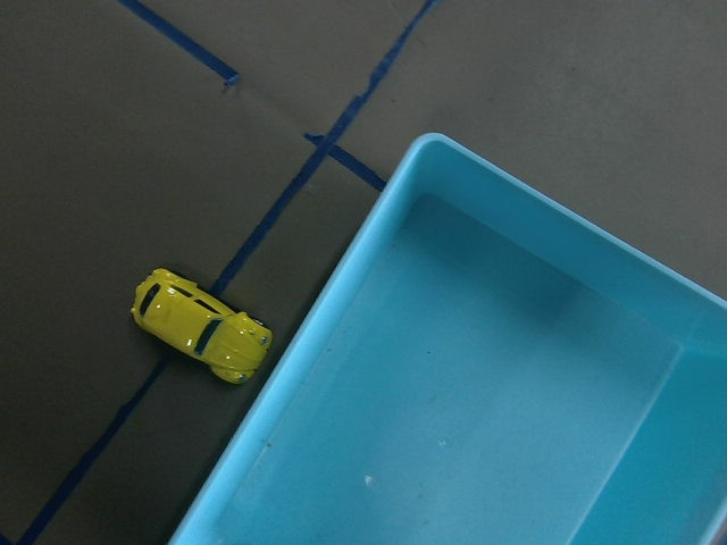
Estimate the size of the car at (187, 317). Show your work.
True size ≈ 10.5 cm
Edge pixels: (137, 286), (260, 362)
Size in pixels = √((260 − 137)² + (362 − 286)²) = 145 px
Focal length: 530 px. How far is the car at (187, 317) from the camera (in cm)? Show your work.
Distance from the camera = focal length × true size / size in pixels = 530 × 10.5 / 145 = 38.4 cm
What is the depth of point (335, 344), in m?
0.393
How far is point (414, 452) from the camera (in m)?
0.387
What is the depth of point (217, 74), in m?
0.412
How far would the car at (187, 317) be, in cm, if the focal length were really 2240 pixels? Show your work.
Distance from the camera = focal length × true size / size in pixels = 2240 × 10.5 / 145 = 162.2 cm
